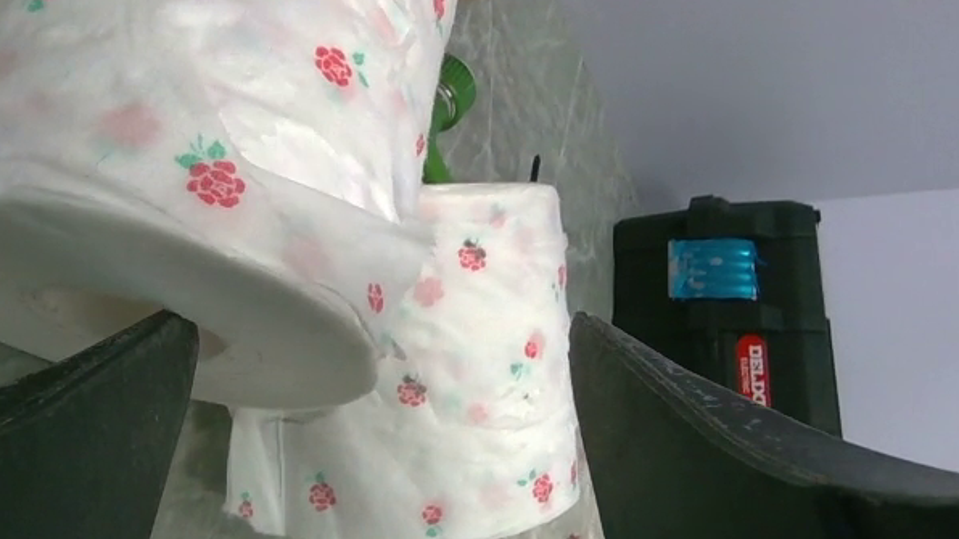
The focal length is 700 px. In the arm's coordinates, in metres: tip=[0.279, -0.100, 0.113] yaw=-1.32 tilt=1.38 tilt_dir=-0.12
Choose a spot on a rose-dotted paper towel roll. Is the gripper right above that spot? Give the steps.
Rose-dotted paper towel roll: at (156, 158)
Going straight down, the gripper lands at: (380, 325)
Error right in the picture ≈ -0.053 m
Error up in the picture ≈ 0.021 m
Picture right, in the arm's axes = (cos(yaw), sin(yaw)) = (cos(-1.32), sin(-1.32)) = (0.248, -0.969)
Picture up, in the arm's axes = (-sin(yaw), cos(yaw)) = (0.969, 0.248)
Move = error right × picture right + error up × picture up = -0.053 × (0.248, -0.969) + 0.021 × (0.969, 0.248) = (0.007, 0.057) m
Goal = tip + move = (0.279, -0.100) + (0.007, 0.057) = (0.286, -0.043) m
Length of the move = √(0.007² + 0.057²) = 0.057 m
Lined up (within 0.02 m)? 0.057 ≥ 0.02, so no
